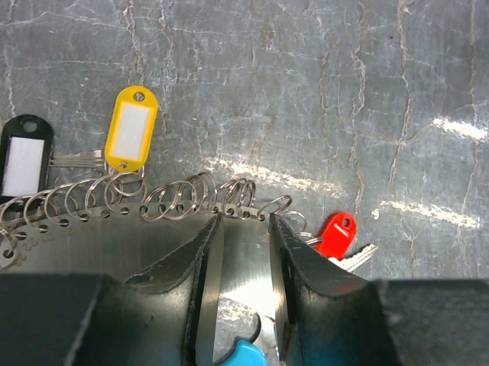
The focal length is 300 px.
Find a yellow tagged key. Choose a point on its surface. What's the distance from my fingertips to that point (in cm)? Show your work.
Where the fingertips would meet: pixel (245, 221), depth ≈ 14.9 cm
Yellow tagged key: pixel (127, 142), depth ≈ 16.0 cm
Ahead = object depth - fingertip depth = 16.0 - 14.9 = 1.1 cm
Right of the fingertips ≈ -6.3 cm
Down from the fingertips ≈ -4.1 cm
Straight-line distance = √(ahead² + right² + down²) = √(1.1² + (-6.3)² + (-4.1)²) = 7.6 cm
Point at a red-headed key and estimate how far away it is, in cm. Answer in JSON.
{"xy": [338, 232], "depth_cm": 19.2}
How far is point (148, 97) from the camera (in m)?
0.17
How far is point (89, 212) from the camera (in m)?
0.15
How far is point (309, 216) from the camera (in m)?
0.19
